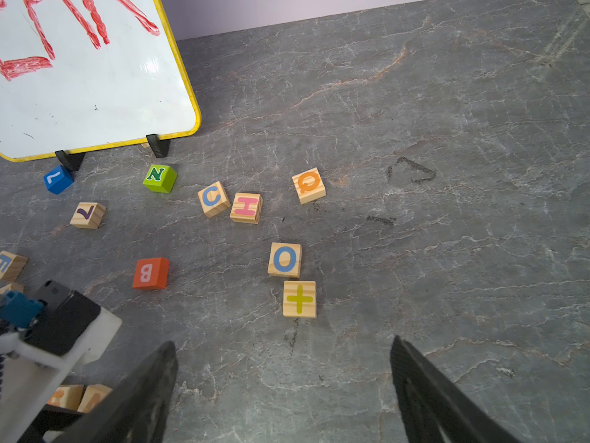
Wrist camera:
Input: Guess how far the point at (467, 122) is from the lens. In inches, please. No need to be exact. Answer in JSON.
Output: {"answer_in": 12}
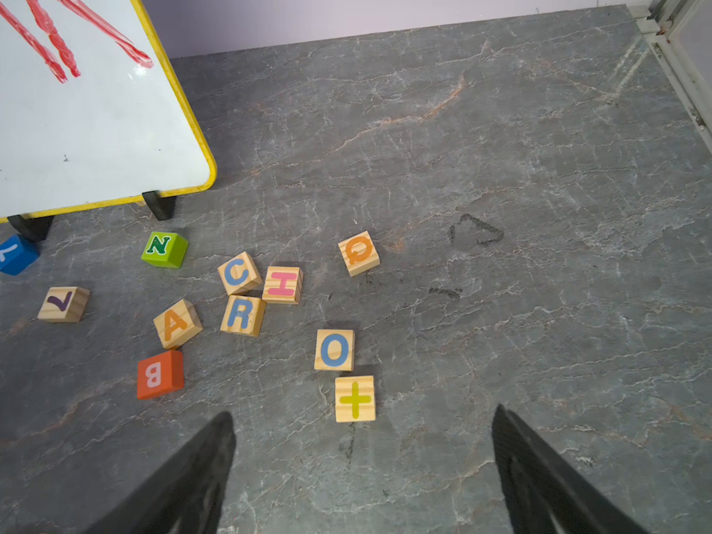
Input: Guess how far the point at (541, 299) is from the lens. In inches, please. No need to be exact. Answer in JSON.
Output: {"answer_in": 10}
